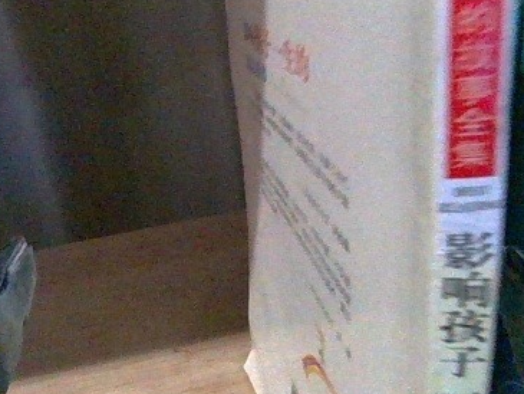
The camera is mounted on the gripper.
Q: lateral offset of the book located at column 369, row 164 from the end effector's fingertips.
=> Right: 1.7cm
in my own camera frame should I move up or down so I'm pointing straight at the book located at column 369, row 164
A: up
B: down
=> A
